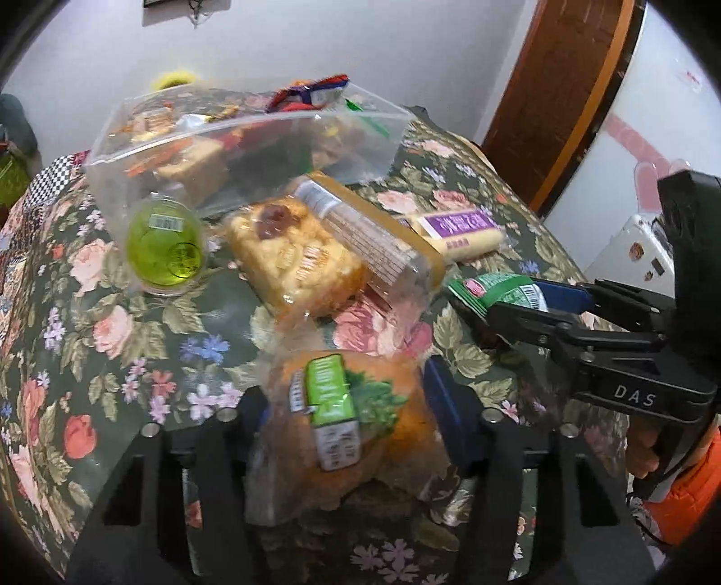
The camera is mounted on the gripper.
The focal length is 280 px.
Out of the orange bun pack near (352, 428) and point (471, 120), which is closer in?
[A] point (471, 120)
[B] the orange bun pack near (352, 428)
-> B
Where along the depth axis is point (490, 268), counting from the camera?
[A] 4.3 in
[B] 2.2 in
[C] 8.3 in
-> C
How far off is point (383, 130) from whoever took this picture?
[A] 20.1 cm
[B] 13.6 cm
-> A
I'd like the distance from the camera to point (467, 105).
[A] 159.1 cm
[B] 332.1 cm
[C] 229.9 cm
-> A
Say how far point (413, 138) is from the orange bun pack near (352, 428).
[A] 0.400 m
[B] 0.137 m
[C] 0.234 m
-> A
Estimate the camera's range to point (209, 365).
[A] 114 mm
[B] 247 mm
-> A
